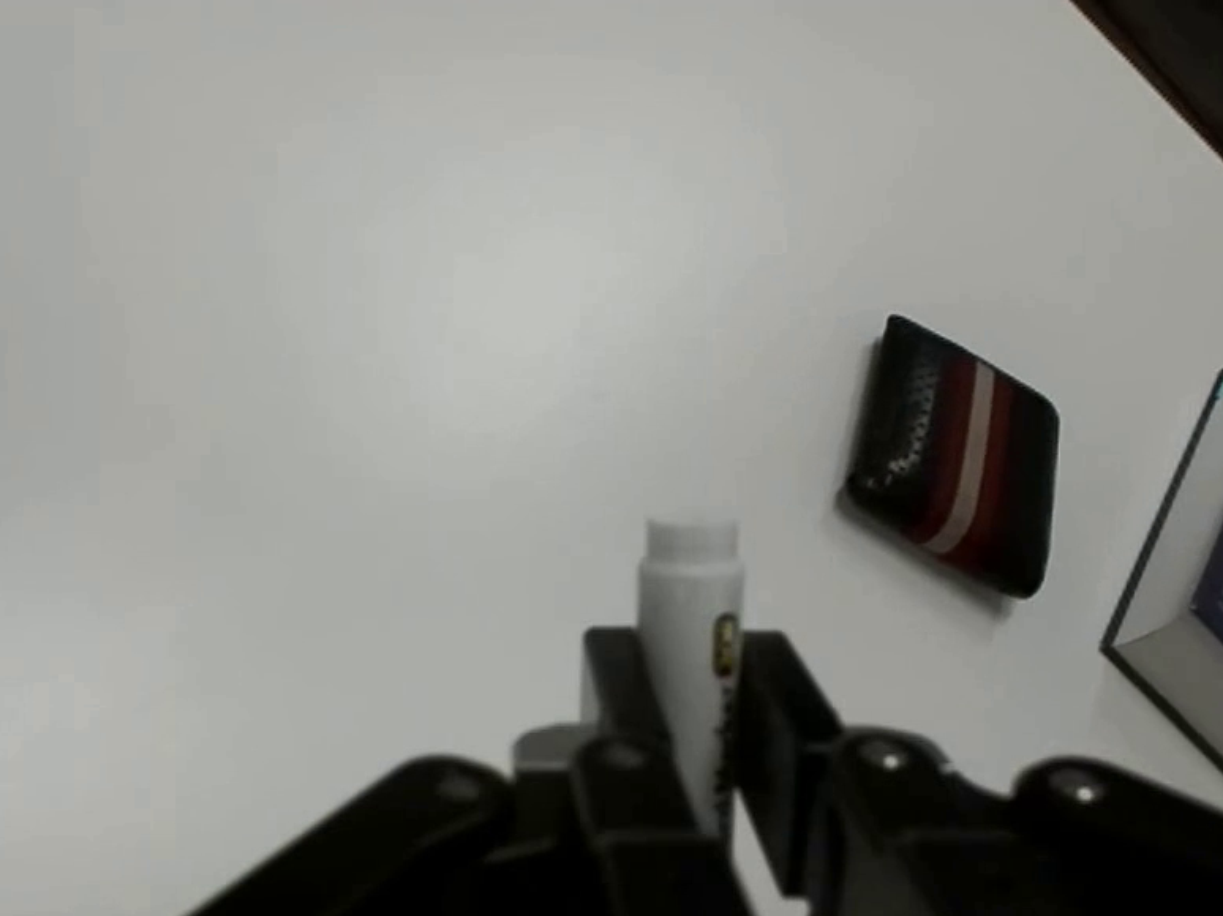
How far should the jaws open to grab the wallet in cm?
Answer: 9.0 centimeters
